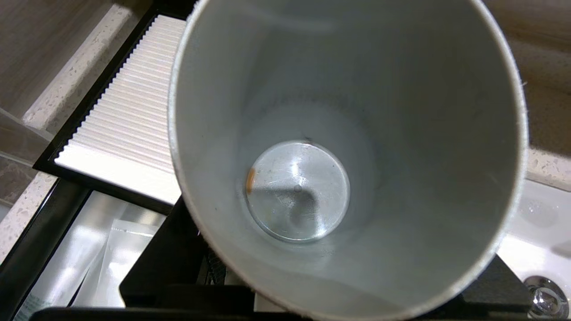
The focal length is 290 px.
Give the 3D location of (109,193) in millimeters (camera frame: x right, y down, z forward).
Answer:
(-120, 20, 195)

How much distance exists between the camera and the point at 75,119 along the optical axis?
0.219m

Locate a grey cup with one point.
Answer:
[348, 155]

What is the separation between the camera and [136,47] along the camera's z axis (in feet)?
0.871

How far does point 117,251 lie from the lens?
0.655 ft

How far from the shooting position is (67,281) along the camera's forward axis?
0.199m

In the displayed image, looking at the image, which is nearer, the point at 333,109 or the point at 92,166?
the point at 333,109

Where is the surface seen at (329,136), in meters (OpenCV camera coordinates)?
(0.022, -0.014, 0.148)

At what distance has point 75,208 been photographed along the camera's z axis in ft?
0.727

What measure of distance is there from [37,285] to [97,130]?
11.5cm

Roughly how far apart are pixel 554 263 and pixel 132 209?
0.479 m

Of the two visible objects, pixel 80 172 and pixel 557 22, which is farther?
pixel 557 22

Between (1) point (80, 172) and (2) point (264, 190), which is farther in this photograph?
(1) point (80, 172)

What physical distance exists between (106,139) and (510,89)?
23.6 centimetres

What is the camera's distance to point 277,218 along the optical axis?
145 millimetres

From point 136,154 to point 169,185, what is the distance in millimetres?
38

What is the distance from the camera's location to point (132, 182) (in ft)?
0.668

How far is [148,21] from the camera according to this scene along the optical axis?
0.285 metres
